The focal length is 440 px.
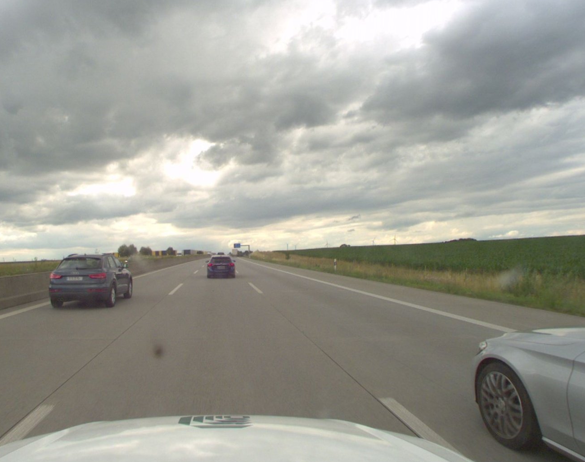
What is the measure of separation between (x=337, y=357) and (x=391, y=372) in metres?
0.92

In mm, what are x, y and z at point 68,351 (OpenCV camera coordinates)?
(-3488, 1856, 6220)

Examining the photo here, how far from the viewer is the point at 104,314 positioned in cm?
1046

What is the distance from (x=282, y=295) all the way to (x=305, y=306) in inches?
115

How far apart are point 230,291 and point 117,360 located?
11235mm

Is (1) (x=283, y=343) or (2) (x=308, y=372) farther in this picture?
(1) (x=283, y=343)

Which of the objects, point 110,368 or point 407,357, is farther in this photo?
point 407,357

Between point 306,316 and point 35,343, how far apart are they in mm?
6035

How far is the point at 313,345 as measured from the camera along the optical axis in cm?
722

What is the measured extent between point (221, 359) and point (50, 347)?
293cm

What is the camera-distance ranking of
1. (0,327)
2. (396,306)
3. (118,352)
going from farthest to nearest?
(396,306), (0,327), (118,352)

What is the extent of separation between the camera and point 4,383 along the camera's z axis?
178 inches

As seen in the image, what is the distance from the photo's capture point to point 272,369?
18.7 feet

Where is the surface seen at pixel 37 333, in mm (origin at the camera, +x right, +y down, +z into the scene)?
(-4922, 1953, 7633)

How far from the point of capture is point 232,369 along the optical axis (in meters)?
5.62

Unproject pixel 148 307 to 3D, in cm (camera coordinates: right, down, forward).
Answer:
(-412, 216, 1187)

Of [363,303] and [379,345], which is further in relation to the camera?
[363,303]

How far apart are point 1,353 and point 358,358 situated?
5.36 m

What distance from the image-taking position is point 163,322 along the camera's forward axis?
9314mm

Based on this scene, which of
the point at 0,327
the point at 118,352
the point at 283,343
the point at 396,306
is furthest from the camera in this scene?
the point at 396,306

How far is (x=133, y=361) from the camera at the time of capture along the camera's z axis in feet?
18.9

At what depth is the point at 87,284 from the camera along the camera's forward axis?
9526 millimetres

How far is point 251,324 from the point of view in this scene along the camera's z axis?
921 cm
